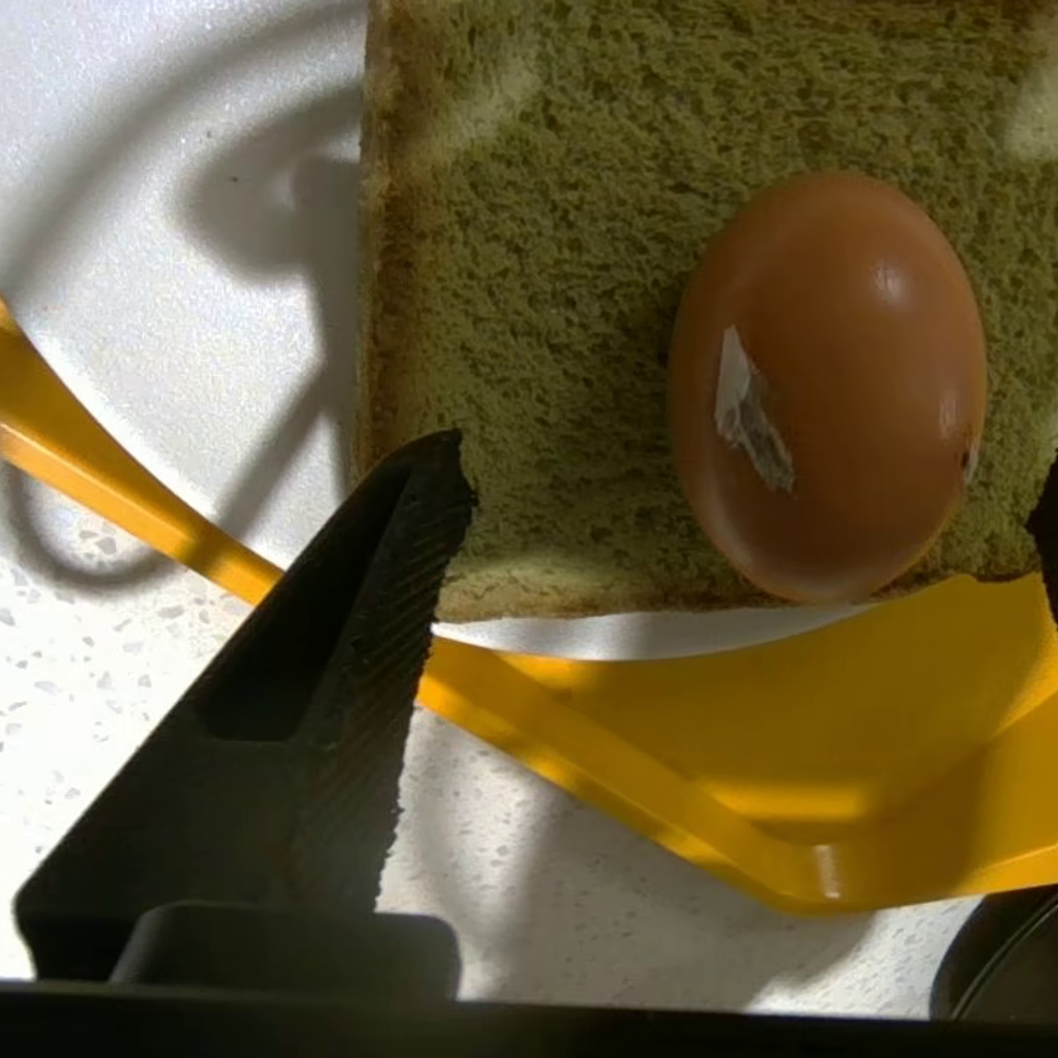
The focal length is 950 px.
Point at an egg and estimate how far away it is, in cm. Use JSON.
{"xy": [826, 385], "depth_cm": 10.7}
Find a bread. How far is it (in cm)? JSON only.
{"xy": [540, 265], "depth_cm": 12.8}
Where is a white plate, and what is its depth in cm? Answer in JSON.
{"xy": [85, 221], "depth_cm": 12.1}
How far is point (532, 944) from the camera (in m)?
0.258
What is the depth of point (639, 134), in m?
0.123
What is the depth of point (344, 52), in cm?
12.1
